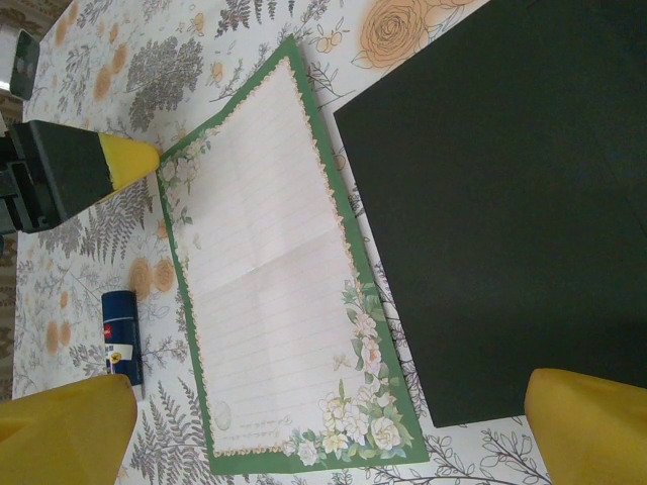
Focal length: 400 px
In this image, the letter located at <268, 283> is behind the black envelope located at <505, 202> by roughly 0.085 metres.
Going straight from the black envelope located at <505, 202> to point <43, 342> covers 0.554 metres.
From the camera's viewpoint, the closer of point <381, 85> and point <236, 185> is point <381, 85>.
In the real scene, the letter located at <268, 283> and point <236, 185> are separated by 0.077 metres, point to point.
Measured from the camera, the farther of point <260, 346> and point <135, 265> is point <135, 265>.
